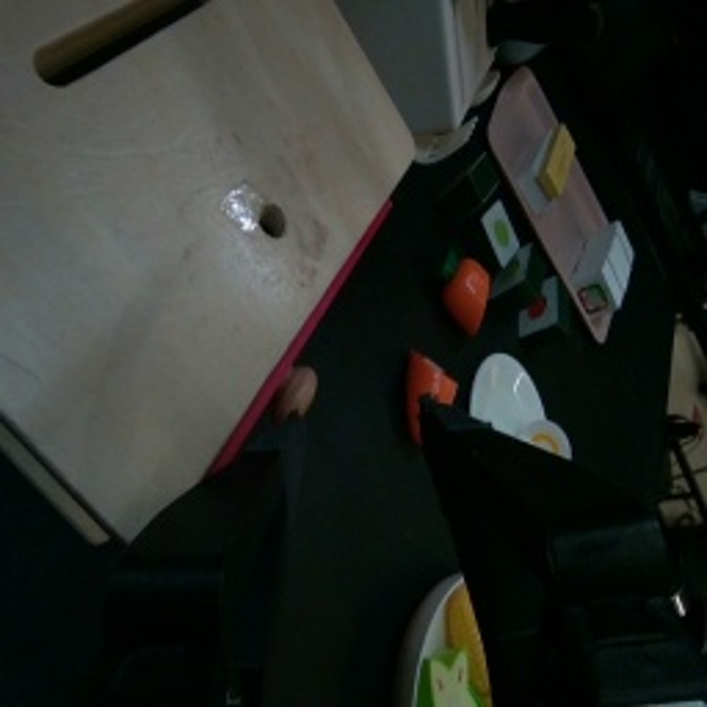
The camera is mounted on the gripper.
The surface at (636, 545) has a depth from the camera of 7 centimetres.
The surface at (578, 581) has a depth from the camera of 7 centimetres.
The surface at (573, 603) has a depth from the camera of 7 centimetres.
